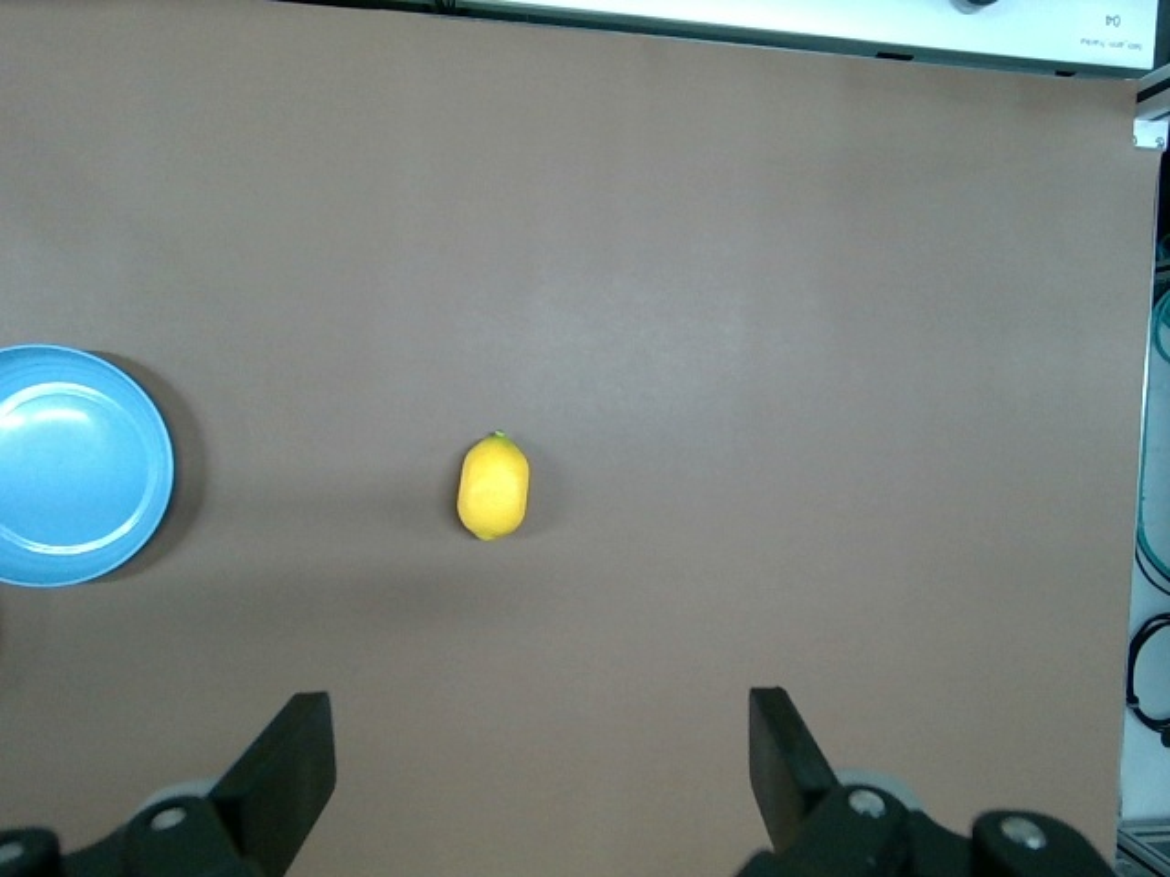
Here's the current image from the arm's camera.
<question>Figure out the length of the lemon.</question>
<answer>Probably 9.3 cm.</answer>
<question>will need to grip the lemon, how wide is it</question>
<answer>I'd estimate 5.4 cm.</answer>
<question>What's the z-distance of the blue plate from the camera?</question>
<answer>About 59.0 cm from the camera.</answer>
